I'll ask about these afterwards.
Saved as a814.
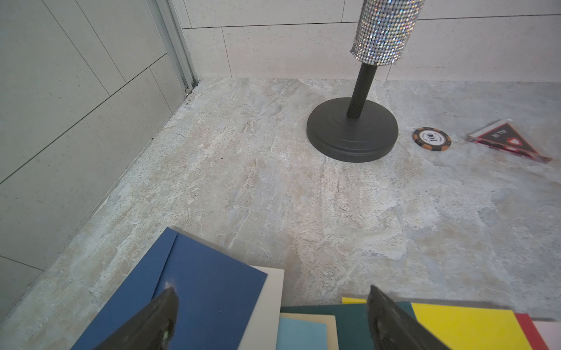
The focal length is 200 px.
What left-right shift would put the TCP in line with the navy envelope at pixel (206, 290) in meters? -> Left by 0.052 metres
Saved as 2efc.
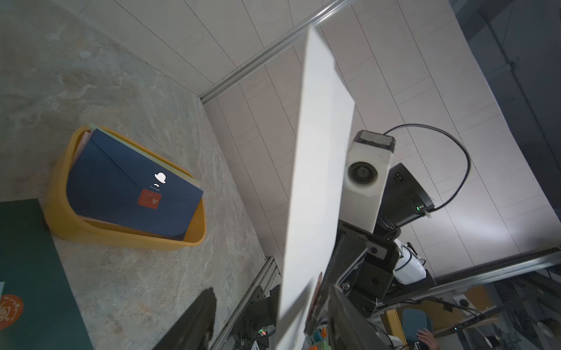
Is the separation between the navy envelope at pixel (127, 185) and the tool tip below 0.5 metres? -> Yes
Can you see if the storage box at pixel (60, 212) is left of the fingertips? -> Yes
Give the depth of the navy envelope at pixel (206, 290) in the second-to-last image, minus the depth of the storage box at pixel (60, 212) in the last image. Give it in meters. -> -0.080 metres
